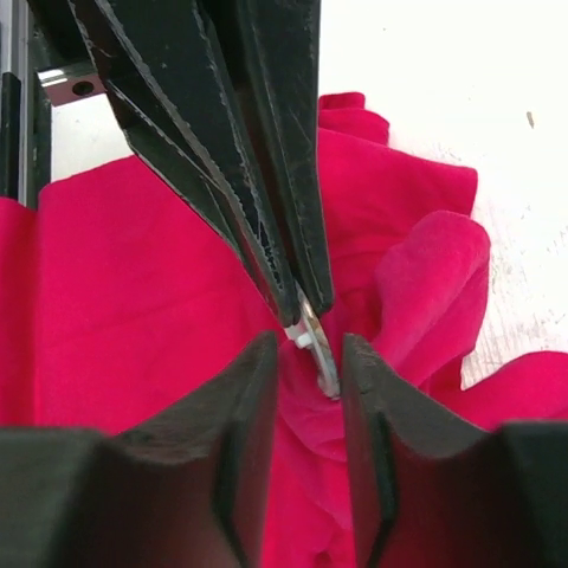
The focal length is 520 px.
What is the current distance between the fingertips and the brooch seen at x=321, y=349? 1.1 cm
